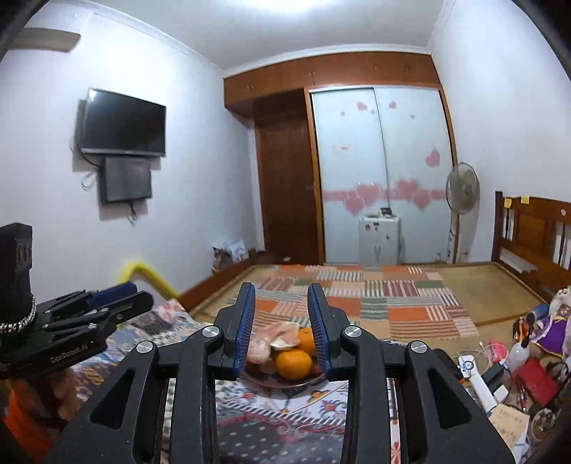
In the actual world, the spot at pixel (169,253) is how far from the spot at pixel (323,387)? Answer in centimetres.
161.9 centimetres
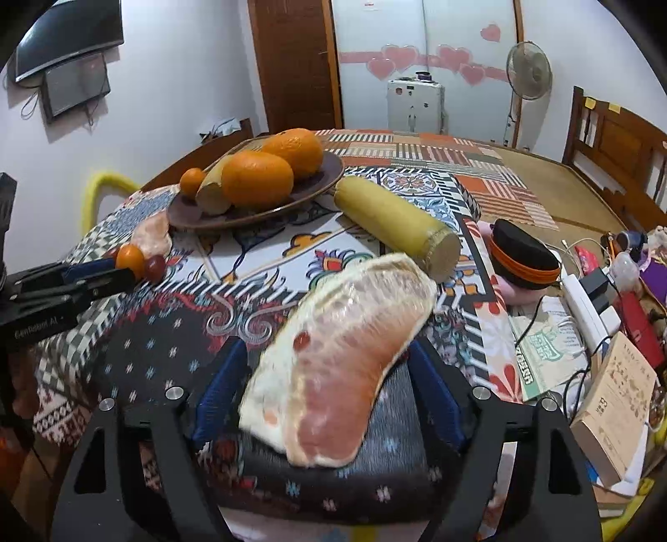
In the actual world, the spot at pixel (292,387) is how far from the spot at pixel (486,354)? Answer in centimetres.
9.8 centimetres
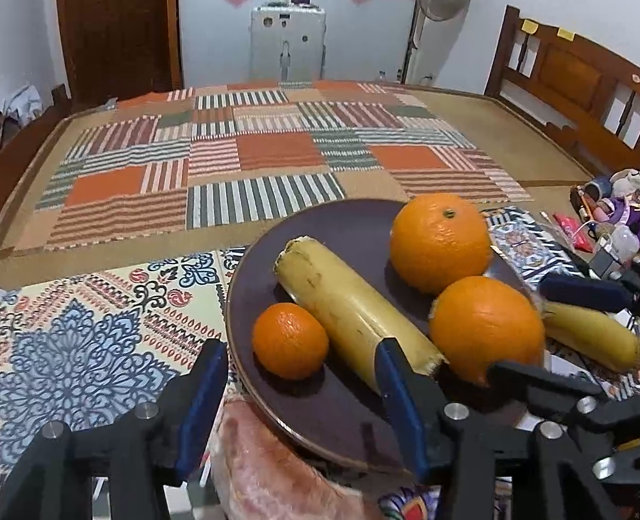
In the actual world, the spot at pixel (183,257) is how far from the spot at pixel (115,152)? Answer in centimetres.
66.4 centimetres
